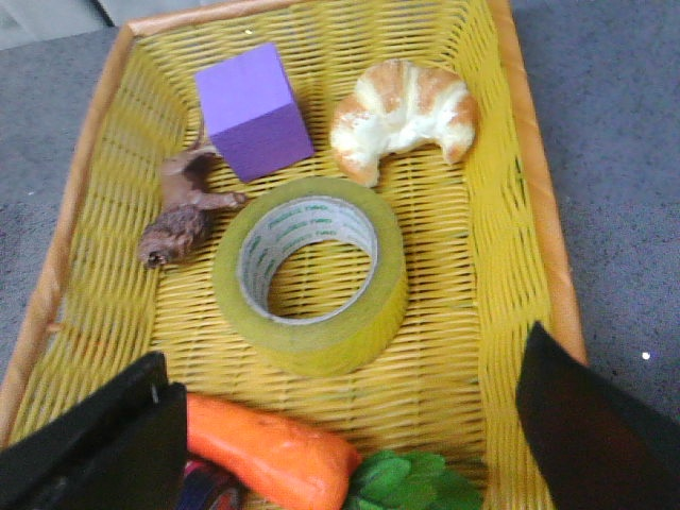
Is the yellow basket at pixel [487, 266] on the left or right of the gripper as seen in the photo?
right

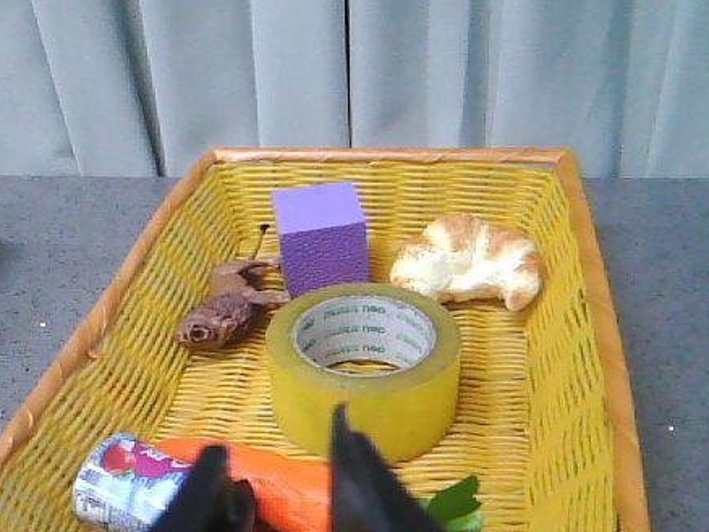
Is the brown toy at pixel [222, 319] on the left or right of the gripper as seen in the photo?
left

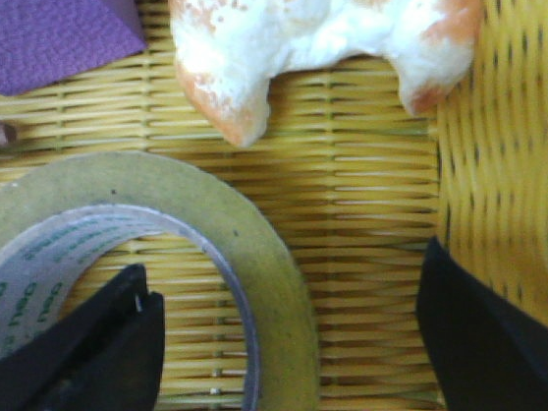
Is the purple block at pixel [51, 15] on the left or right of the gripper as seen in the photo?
left

